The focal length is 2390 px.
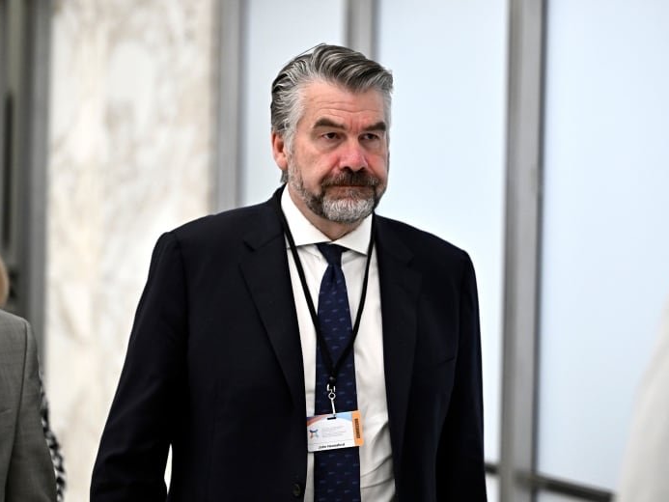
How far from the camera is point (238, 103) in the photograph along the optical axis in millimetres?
14936

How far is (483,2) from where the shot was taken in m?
10.7

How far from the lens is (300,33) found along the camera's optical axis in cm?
1376

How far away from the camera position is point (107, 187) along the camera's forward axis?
15199 millimetres

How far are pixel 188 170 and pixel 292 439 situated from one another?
30.5 ft

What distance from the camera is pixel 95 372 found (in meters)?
15.2

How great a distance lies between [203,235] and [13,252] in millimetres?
11604

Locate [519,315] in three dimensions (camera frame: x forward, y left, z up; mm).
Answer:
(9979, -773, -268)

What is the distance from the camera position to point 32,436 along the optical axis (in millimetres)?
5529

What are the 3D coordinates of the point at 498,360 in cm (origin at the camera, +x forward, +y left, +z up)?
(1051, -72, -48)

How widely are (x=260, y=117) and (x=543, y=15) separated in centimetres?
485

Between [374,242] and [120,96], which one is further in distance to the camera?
[120,96]

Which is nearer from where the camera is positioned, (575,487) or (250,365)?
(250,365)

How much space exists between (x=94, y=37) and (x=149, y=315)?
9.84m

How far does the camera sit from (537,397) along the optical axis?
1002 centimetres

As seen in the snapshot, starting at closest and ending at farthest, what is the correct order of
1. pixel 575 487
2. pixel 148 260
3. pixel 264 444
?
pixel 264 444 → pixel 575 487 → pixel 148 260

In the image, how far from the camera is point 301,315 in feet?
20.3

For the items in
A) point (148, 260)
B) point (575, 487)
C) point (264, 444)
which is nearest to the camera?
point (264, 444)

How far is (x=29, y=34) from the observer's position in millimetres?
17540

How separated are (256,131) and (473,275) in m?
8.03

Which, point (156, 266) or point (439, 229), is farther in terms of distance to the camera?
point (439, 229)

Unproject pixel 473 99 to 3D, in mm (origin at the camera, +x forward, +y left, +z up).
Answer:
(10705, -622, 676)

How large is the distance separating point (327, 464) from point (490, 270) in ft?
15.6
